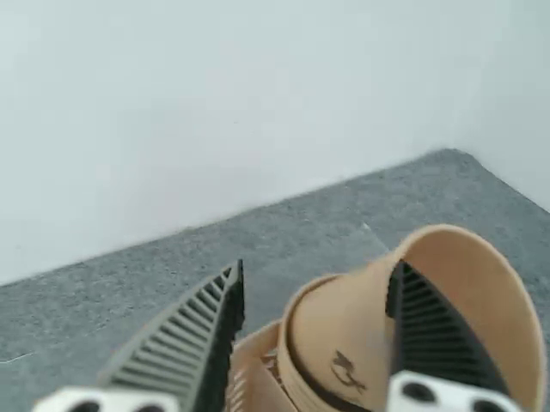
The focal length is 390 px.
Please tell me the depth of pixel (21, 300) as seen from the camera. 39.2cm
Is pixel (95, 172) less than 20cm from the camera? no
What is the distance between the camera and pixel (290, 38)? 39.8cm
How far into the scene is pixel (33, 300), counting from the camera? 39.4cm
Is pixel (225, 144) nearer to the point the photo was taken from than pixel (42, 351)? no
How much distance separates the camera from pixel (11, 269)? 39.8cm
